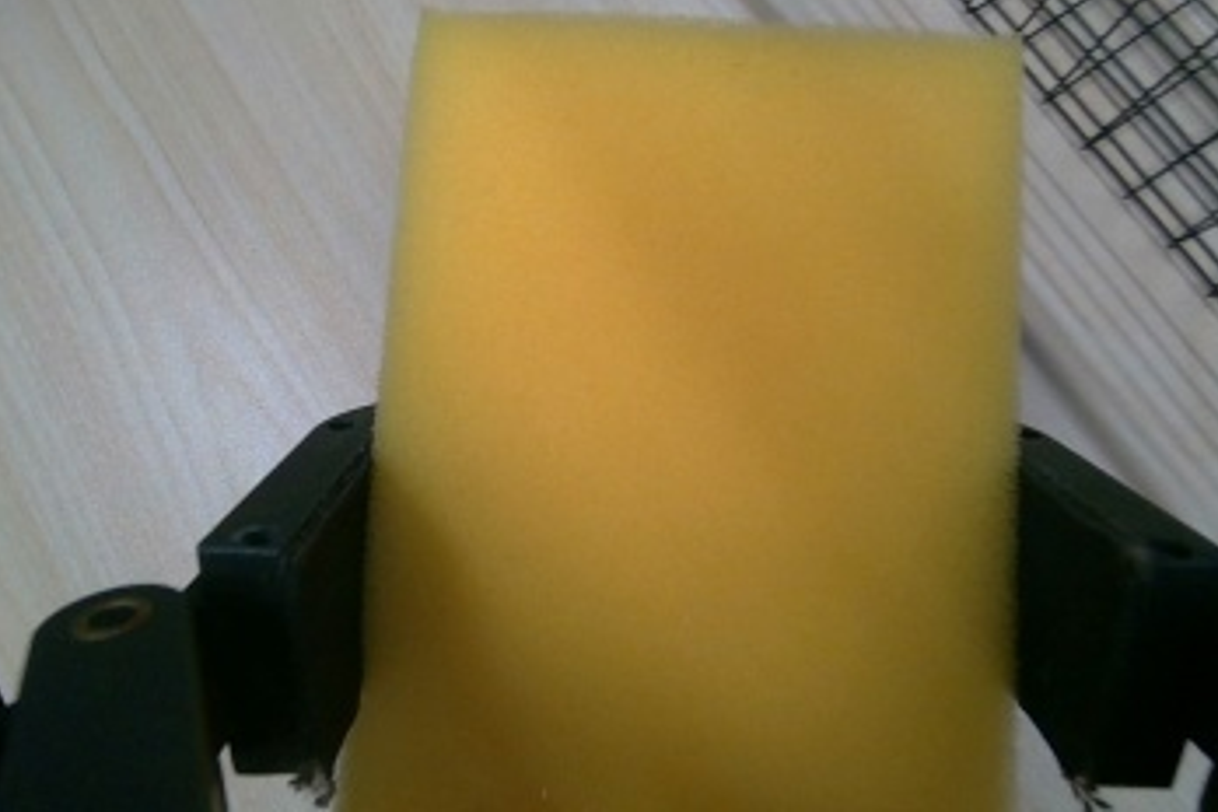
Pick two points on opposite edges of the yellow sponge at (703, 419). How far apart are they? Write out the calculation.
Actual size ≈ 6.1 cm
Edges: (378, 411), (1015, 427)
Size in pixels = √((1015 - 378)² + (427 - 411)²) = 637 px
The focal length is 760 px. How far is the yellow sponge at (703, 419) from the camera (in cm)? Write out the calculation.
Distance = focal length × actual size / size in pixels = 760 × 6.1 / 637 = 7.3 cm
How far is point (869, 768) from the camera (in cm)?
6.9
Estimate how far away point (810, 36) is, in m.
0.07
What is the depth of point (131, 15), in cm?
18.6
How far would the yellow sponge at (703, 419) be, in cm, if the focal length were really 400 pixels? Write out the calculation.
Distance = focal length × actual size / size in pixels = 400 × 6.1 / 637 = 3.8 cm
